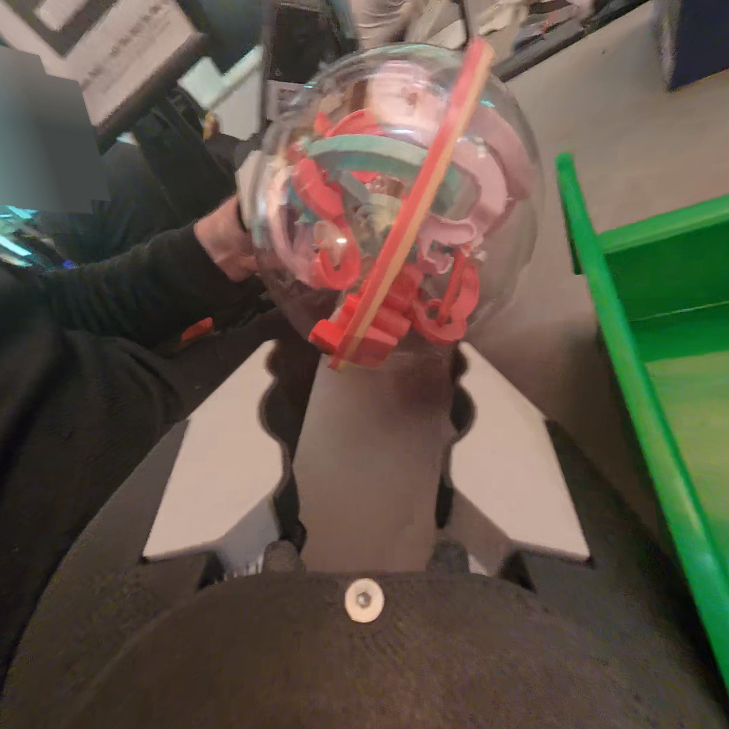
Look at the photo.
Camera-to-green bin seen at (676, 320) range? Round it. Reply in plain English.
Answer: Close to 16 cm.
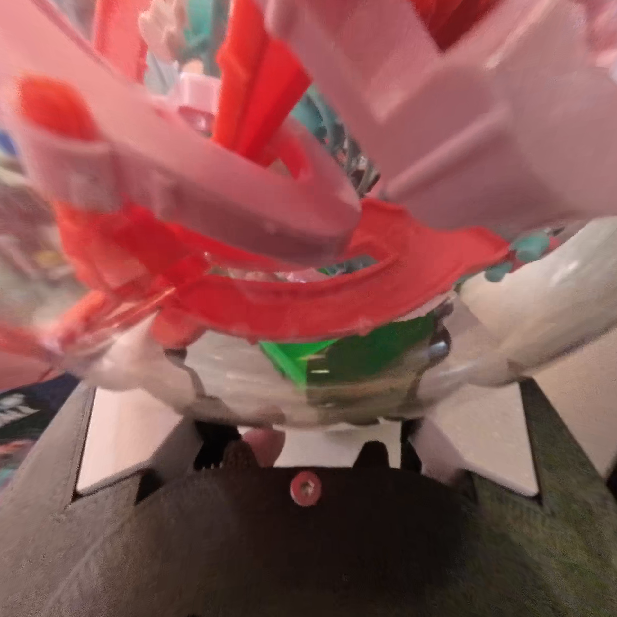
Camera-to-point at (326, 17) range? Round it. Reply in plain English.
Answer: Close to 3 cm.
